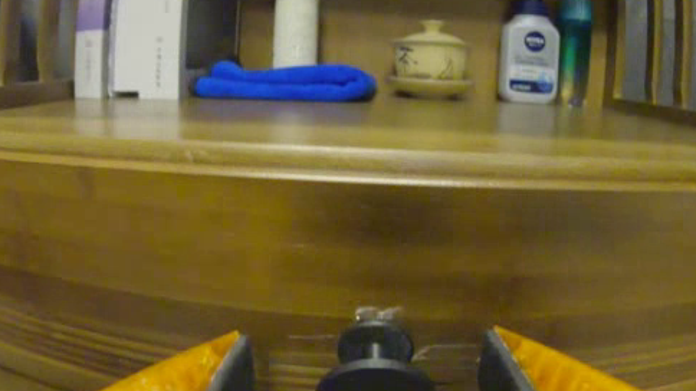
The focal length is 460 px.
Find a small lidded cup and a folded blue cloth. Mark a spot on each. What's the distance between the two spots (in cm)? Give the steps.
Small lidded cup: pixel (432, 58), depth: about 40.5 cm
Folded blue cloth: pixel (285, 82), depth: about 34.3 cm
Offset across the image: about 12.5 cm
Depth offset = 40.5 - 34.3 = 6.2 cm
Straight-line distance = sqrt(offset across the image^2 + depth offset^2) = sqrt(12.5^2 + 6.2^2) = 14.0 cm
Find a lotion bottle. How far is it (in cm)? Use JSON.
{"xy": [529, 52], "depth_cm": 44.4}
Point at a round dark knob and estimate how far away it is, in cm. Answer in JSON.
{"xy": [376, 384], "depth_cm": 11.6}
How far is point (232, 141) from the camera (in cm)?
16.0
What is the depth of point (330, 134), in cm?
18.7
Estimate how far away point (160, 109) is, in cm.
25.9
